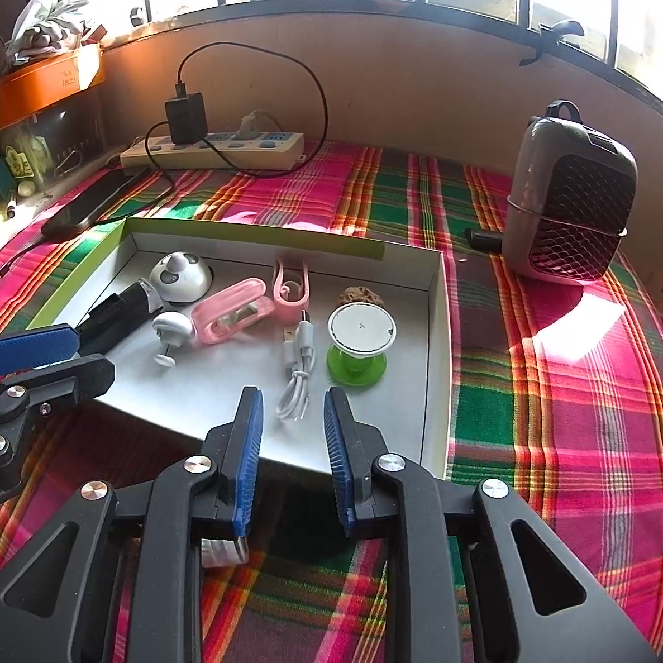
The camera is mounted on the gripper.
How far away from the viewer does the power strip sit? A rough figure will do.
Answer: 36 cm.
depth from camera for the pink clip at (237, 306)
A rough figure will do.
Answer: 19 cm.
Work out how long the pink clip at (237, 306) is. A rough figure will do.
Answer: 4 cm.
